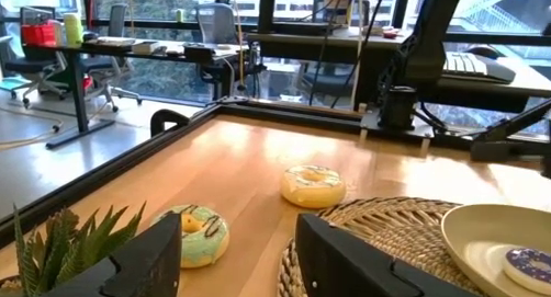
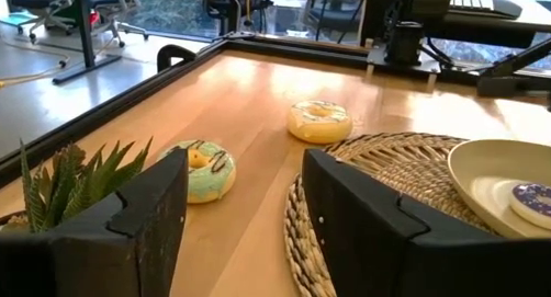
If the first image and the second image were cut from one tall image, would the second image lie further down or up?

Down

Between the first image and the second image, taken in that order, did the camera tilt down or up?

Down

